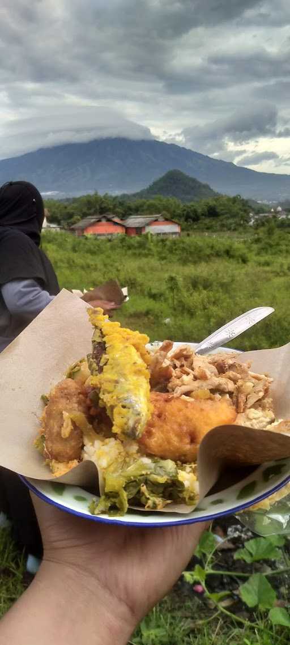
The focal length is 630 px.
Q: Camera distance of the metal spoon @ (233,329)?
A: 476 mm
